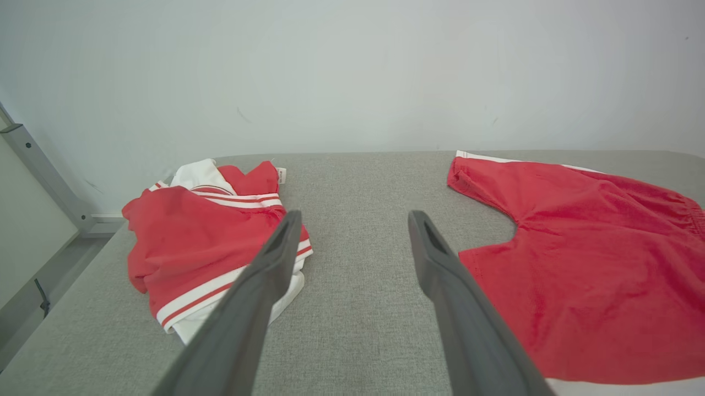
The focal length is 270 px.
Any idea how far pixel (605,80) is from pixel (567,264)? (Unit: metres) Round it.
Approx. 0.55 metres
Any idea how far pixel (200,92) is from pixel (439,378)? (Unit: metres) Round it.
Approx. 0.64 metres
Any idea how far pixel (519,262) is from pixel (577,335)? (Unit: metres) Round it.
Approx. 0.07 metres
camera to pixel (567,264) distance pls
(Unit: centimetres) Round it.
Approx. 26 centimetres
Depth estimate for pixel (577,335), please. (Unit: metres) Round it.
Approx. 0.21 metres
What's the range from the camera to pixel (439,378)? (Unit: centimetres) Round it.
Approx. 19 centimetres
